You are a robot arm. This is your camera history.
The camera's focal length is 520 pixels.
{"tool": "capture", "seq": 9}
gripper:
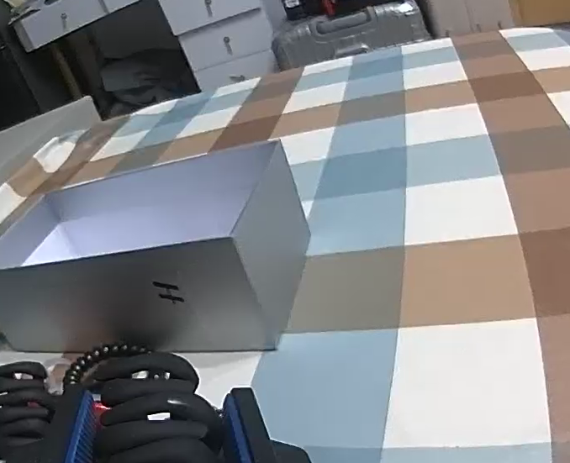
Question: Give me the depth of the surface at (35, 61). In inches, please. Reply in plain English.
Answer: 75.7 inches, roughly.

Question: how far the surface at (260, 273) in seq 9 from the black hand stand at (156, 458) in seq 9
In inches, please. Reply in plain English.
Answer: About 5.3 inches, straight-line.

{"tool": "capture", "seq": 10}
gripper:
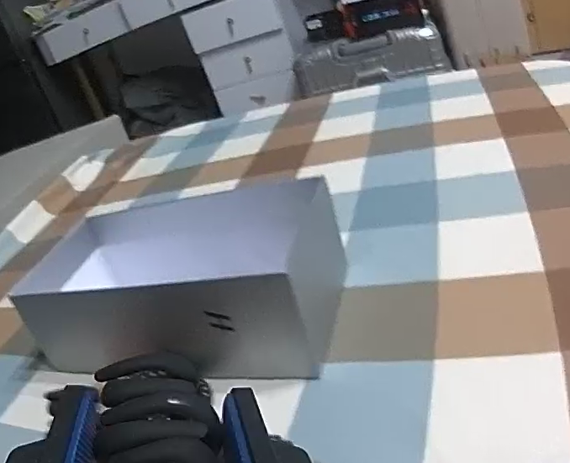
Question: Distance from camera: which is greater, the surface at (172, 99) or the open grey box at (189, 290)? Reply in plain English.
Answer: The more distant is the surface at (172, 99).

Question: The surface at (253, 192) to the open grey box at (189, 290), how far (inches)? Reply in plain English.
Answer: I'd say 3.7 inches.

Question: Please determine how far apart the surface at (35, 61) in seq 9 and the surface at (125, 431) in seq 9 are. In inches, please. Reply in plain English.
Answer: About 87.1 inches apart.

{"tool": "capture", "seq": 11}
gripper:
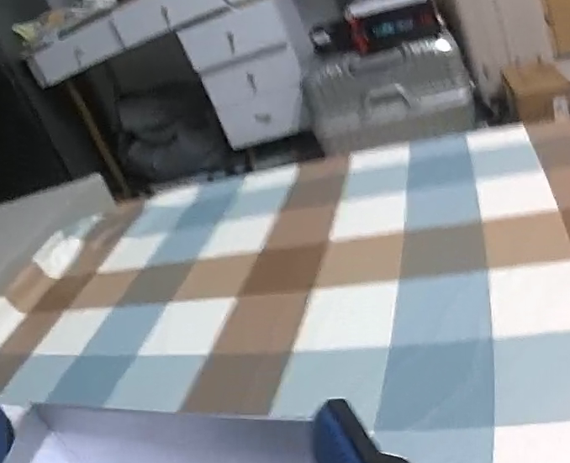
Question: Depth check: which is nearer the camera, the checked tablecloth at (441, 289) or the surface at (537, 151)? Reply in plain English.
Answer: Pretty sure it's the checked tablecloth at (441, 289).

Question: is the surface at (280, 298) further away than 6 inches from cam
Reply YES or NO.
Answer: YES

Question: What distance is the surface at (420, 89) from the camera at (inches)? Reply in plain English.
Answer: Depth: 53.1 inches.

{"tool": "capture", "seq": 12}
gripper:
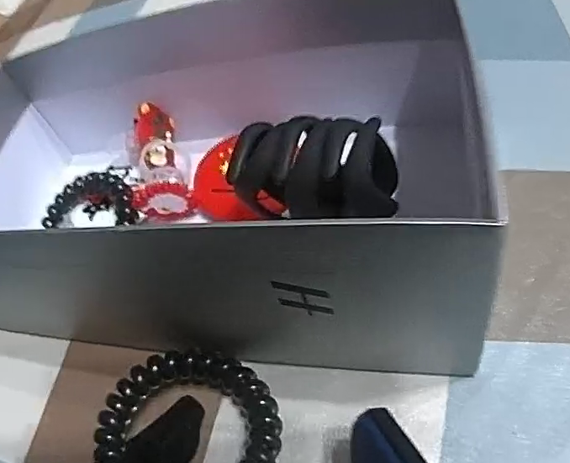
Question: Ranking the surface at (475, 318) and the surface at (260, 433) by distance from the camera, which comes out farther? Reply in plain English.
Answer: The surface at (260, 433) is the farther one.

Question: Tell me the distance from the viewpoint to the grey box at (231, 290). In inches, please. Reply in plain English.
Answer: Roughly 4.5 inches from the viewpoint.

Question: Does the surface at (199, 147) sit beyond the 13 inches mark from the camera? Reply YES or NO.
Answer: NO

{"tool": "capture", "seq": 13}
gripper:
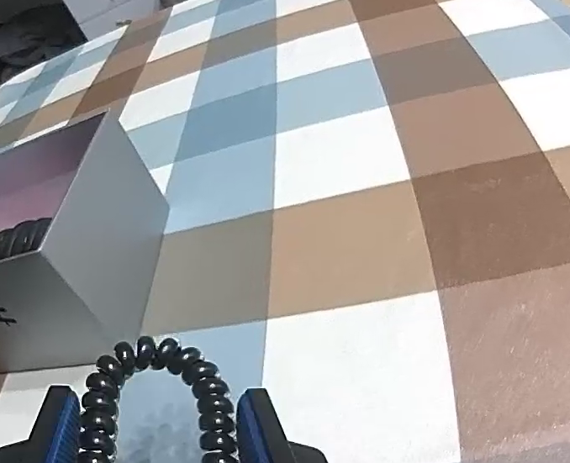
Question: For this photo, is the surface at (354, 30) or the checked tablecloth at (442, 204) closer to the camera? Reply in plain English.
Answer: That's the checked tablecloth at (442, 204).

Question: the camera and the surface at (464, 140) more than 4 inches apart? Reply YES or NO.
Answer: YES

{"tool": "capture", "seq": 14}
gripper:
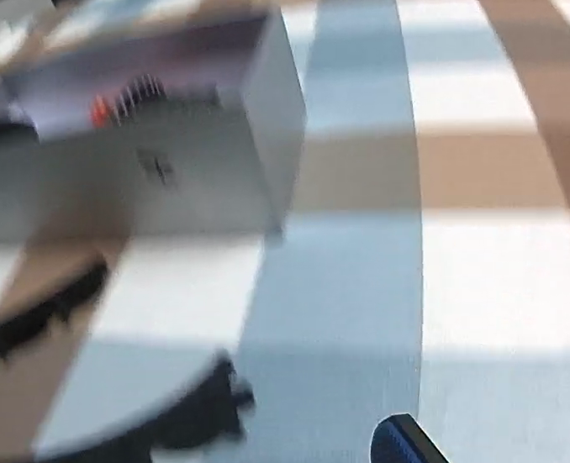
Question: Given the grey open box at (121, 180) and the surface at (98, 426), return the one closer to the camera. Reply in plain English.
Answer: Pretty sure it's the surface at (98, 426).

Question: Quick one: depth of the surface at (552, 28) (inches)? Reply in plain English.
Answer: 11.9 inches from the camera.

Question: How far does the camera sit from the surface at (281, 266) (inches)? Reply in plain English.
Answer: Roughly 7.8 inches.

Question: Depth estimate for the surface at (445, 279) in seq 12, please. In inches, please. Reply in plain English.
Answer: Estimated at 3.8 inches.

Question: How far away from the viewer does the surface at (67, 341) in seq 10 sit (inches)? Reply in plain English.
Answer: Looks like 11.3 inches.

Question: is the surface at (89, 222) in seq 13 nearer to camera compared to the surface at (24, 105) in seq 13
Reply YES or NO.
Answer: YES

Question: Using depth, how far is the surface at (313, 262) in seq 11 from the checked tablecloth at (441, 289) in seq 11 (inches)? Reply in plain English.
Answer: Looks like 4.5 inches.

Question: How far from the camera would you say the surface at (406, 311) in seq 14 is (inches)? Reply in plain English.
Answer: That's 6.8 inches.

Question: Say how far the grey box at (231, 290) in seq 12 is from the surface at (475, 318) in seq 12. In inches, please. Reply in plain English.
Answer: It's about 2.2 inches.

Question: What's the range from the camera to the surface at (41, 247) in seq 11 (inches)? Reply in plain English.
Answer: 21.9 inches from the camera.

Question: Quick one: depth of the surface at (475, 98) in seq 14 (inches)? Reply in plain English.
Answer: Depth: 10.1 inches.

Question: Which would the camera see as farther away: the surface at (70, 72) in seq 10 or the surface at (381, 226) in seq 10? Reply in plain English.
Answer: I'd go with the surface at (70, 72) in seq 10.

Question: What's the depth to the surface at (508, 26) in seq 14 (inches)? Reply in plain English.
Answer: It's about 12.3 inches away.

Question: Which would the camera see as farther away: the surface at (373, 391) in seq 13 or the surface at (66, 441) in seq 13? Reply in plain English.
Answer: The surface at (373, 391) in seq 13, by depth.

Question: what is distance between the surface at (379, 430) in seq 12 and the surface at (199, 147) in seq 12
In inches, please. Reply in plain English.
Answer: About 5.6 inches apart.

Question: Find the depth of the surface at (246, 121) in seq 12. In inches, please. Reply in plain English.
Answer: That's 7.9 inches.

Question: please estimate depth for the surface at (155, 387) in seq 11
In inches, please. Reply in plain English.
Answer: It's 13.1 inches away.

